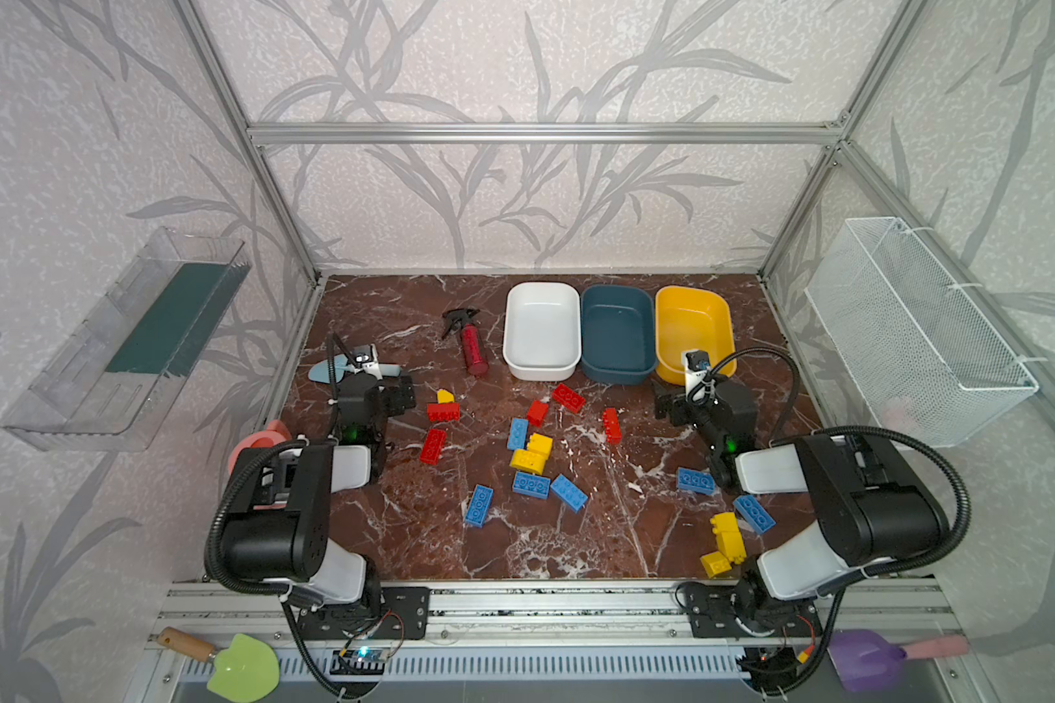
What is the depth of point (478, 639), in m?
0.74
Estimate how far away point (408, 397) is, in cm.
88.8
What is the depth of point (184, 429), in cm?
81.7
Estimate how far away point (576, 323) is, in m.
1.05
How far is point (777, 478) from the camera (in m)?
0.61
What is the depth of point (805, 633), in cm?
71.8
